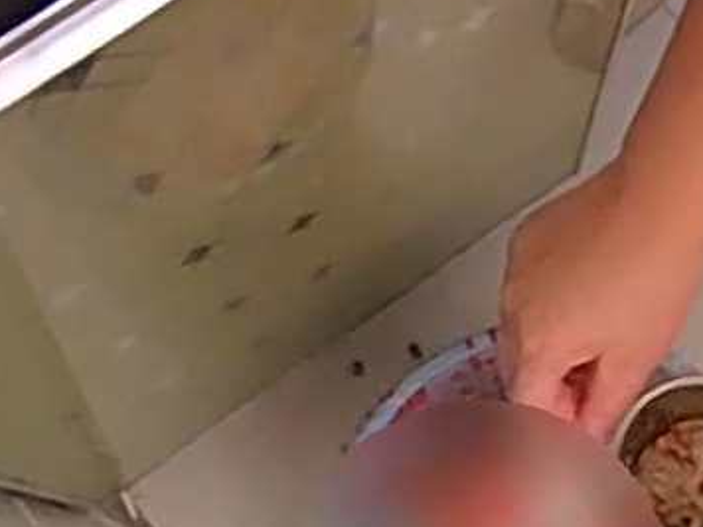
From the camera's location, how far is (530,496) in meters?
0.879

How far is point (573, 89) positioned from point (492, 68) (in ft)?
0.249

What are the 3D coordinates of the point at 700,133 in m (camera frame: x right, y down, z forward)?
(0.123, -0.046, 0.455)

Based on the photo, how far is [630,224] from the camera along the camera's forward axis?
0.478m

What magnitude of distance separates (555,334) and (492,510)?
16.30 inches

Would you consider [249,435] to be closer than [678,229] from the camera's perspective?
No

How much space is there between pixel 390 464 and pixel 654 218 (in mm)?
498

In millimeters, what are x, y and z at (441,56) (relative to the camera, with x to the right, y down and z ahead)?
(74, -172, 1077)

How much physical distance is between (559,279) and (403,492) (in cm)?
45.1

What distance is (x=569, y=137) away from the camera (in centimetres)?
111.9

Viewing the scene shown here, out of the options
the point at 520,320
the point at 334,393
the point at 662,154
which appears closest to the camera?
the point at 662,154

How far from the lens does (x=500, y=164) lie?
1.116m

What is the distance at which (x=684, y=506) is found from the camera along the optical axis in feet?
1.788

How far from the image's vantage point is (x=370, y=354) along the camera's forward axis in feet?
3.400

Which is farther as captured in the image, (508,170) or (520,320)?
(508,170)

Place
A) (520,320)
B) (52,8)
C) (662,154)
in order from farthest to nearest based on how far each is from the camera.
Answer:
(520,320) > (662,154) > (52,8)

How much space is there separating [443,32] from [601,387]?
0.602 m

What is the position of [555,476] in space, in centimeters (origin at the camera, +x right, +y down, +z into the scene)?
(13.9, 14.5, 87.6)

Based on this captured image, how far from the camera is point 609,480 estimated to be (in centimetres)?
85.2

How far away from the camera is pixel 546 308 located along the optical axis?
0.502m

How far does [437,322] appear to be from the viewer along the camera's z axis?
104.1cm

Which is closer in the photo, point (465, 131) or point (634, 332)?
point (634, 332)

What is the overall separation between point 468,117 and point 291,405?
28.5cm
